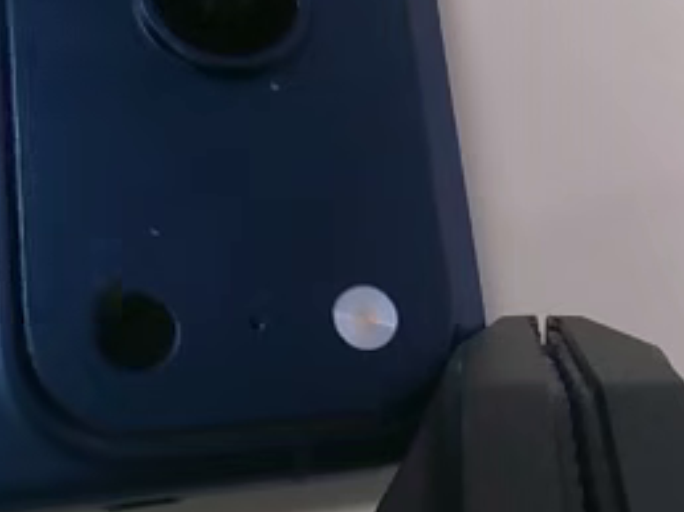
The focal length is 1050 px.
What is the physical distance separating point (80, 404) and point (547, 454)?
40 mm

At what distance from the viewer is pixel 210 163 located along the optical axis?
0.319ft

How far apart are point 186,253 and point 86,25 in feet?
0.08

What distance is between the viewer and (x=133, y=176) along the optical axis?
0.311ft

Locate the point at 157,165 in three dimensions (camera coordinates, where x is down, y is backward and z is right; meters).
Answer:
(-0.008, -0.096, -0.016)

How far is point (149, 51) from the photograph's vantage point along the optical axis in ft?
0.33

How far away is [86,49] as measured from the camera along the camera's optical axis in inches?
3.85

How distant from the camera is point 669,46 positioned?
135 mm

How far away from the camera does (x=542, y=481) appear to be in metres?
0.07

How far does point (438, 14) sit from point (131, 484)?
0.211 feet

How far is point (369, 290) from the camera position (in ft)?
0.32

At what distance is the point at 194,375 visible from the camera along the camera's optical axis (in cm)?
9.0

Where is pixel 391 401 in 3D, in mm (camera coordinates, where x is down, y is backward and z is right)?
(13, -94, 5)

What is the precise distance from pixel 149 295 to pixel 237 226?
10 millimetres

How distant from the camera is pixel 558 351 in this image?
0.08 meters

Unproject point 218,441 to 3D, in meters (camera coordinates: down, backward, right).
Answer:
(0.016, -0.090, -0.010)

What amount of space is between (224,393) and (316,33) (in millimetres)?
37
